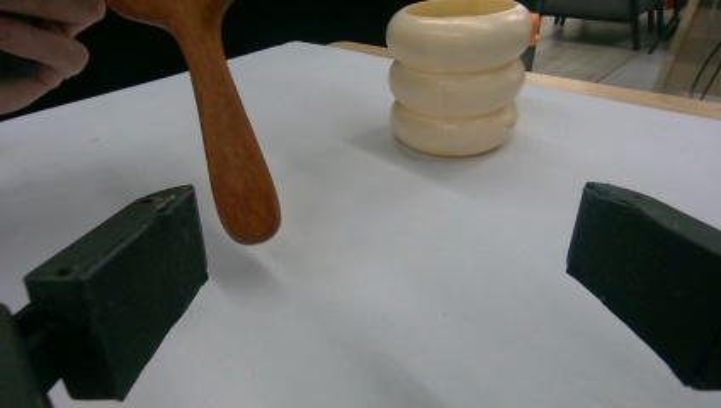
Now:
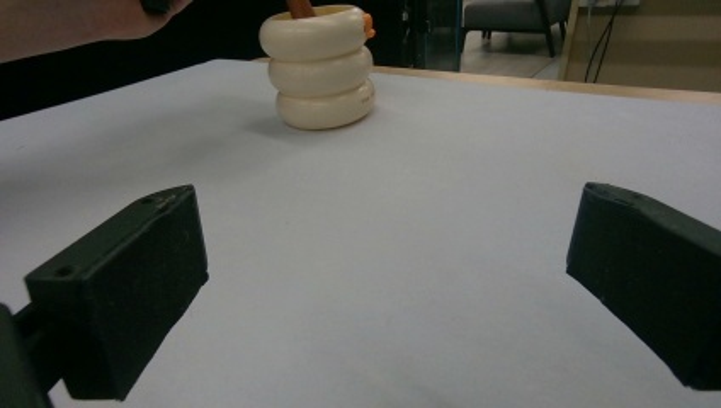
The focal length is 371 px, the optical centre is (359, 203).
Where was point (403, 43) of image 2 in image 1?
hidden
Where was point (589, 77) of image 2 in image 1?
[698, 84]
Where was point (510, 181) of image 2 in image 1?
out of view
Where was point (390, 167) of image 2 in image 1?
[563, 232]
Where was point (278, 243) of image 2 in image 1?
[440, 351]
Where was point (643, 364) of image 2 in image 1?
out of view
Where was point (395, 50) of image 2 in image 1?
hidden
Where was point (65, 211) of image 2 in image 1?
hidden
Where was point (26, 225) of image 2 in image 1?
hidden
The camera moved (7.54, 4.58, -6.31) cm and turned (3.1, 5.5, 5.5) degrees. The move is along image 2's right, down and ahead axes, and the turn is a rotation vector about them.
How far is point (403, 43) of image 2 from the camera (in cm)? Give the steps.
In image 1: hidden, so can't triangulate
Depth by eye ≈ 149.9 cm
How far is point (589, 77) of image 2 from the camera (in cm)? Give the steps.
In image 1: (698, 84)
Lens distortion: small
Corrected for the turn = (698, 84) rotated by (-3.1, -5.5, -5.5) degrees = (622, 86)
Shift in x = 622 - 589 = 33 px
Pixels from centre = 622 - 359 = 263 px
Depth = (focal length × move right - pixels from centre × move ahead) / shift = (371 × 7.54 - 263 × (-6.31)) / 33 = (2797.34 - (-1659.53)) / 33 = 4456.87 / 33 = 135.1 cm
